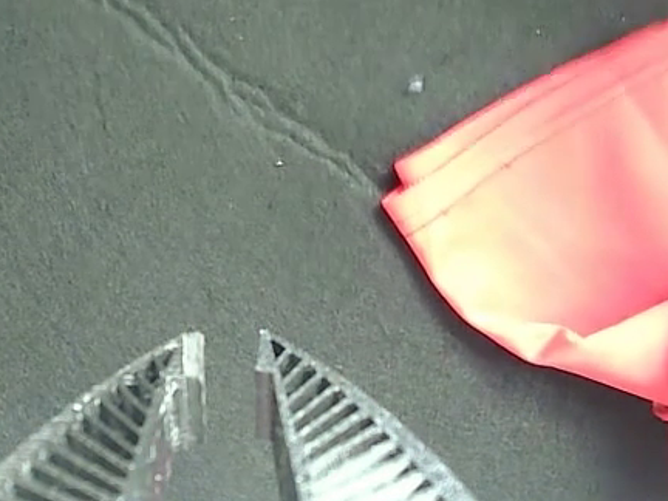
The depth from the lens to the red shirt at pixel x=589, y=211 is 12.7 in.
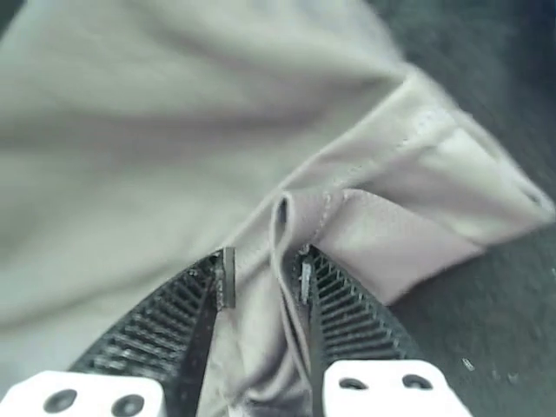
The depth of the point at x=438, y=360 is 5.7 in.
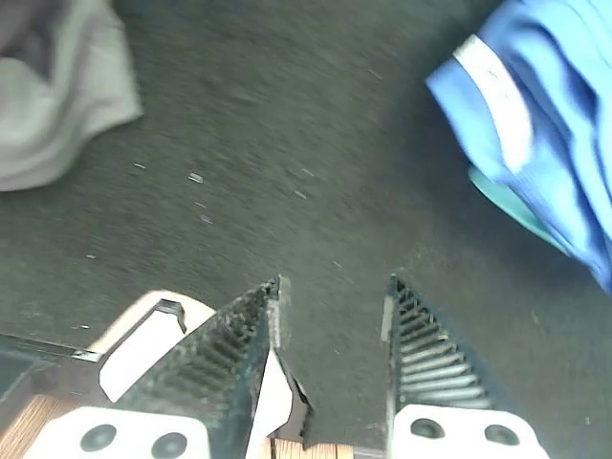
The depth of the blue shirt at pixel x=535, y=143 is 6.6 in.
